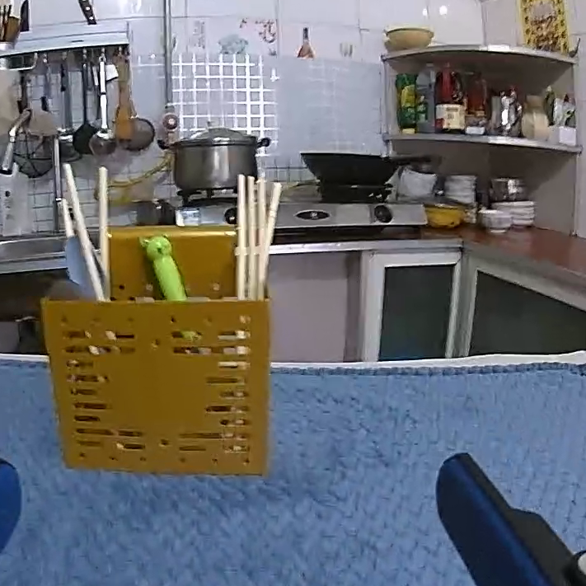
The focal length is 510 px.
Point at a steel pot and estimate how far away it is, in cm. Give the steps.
Location: (214, 161)
Opposite edges: (172, 170), (258, 152)
Apparent size = √((258 − 172)² + (170 − 152)²) = 88 px
True size ≈ 24.6 cm
Depth = focal length × true size / apparent size = 510 × 24.6 / 88 = 142.6 cm
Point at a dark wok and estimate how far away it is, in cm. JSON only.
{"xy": [347, 167], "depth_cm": 141.7}
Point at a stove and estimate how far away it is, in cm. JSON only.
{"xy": [307, 215], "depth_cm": 130.5}
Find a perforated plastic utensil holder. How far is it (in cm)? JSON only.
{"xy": [160, 386], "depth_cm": 33.7}
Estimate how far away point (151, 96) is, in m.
1.614
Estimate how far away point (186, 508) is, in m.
0.317
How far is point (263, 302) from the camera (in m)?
0.318
